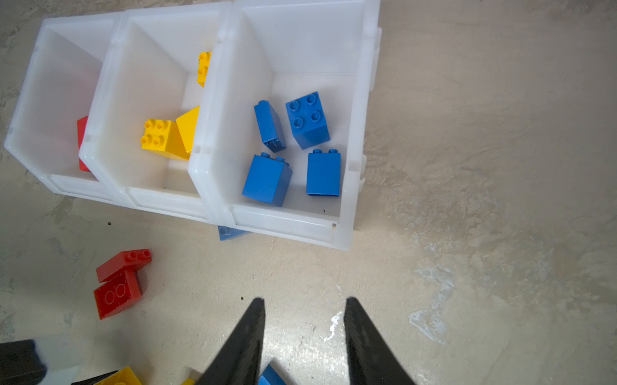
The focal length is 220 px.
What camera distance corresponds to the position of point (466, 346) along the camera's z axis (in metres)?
0.179

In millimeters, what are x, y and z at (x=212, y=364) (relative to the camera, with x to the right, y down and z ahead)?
(-27, 48, 63)

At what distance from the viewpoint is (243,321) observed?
78 millimetres

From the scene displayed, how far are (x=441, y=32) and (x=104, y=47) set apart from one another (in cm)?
38.0

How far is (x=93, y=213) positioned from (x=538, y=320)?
0.489 m

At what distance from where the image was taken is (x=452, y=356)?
0.592ft

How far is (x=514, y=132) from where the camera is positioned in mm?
193

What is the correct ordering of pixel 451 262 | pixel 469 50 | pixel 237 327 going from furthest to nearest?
pixel 469 50 → pixel 451 262 → pixel 237 327

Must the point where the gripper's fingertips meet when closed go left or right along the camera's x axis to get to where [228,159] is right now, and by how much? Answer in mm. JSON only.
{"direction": "left", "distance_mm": 65}

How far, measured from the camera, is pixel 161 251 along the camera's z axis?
0.258 metres

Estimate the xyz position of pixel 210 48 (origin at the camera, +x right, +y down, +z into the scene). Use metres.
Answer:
(-0.102, -0.141, 0.231)

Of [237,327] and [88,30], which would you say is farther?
[88,30]

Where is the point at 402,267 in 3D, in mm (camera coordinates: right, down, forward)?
(89, 67, 198)

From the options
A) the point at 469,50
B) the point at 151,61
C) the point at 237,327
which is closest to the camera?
the point at 237,327

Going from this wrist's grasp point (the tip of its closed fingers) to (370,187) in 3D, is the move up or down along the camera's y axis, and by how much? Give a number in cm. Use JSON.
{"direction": "up", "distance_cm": 5.2}

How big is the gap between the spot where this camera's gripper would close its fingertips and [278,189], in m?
0.122

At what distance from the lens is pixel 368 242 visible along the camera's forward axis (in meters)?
0.208

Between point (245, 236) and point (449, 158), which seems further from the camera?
point (245, 236)

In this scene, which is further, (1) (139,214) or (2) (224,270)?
(1) (139,214)

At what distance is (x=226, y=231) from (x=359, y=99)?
0.545 ft

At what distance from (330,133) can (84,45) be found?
0.315 metres

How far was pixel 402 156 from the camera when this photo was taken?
211mm

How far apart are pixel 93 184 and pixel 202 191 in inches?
6.15

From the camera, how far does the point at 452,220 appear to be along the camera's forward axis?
0.194m

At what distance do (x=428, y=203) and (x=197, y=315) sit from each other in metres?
0.262

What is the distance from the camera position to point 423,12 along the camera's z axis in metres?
0.227

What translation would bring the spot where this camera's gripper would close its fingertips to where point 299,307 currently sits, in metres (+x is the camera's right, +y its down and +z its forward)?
(-0.005, 0.059, 0.119)
